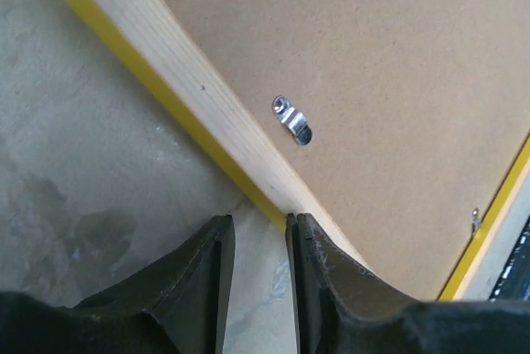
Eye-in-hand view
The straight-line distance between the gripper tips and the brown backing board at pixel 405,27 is 12 cm.
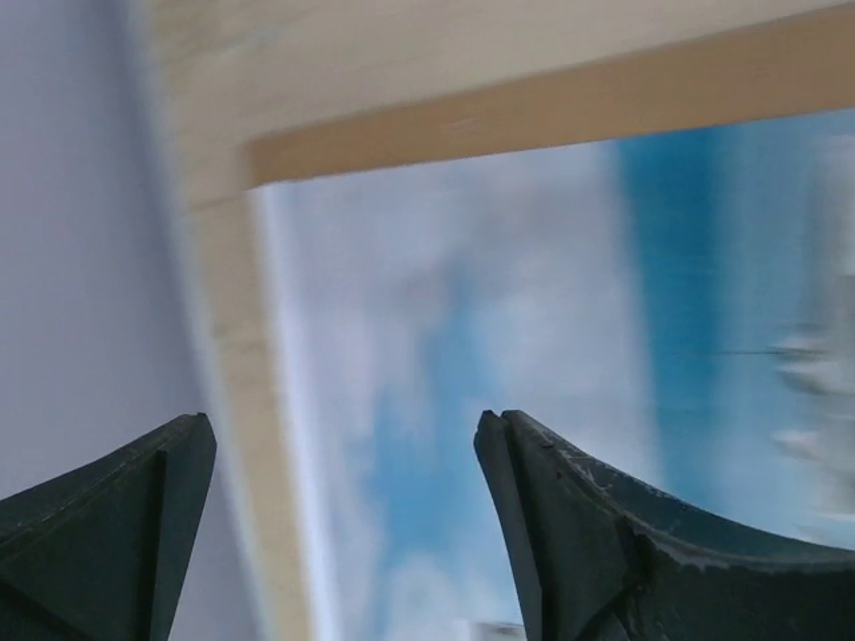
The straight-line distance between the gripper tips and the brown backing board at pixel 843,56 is 20 cm.
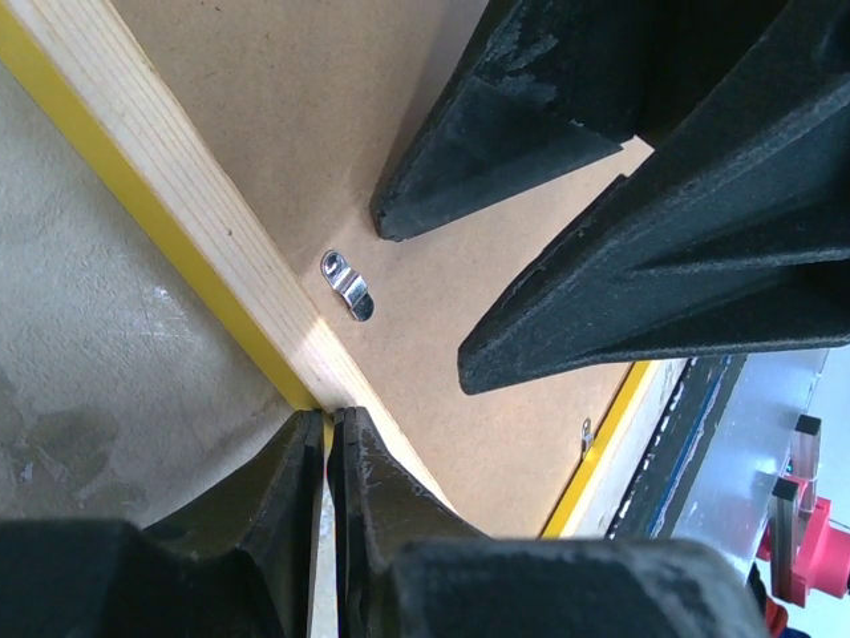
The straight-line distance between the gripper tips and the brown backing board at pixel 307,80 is 8 cm.
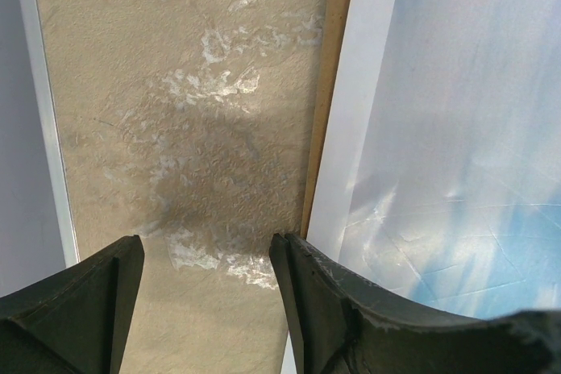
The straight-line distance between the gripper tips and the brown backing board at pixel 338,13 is 10 cm.
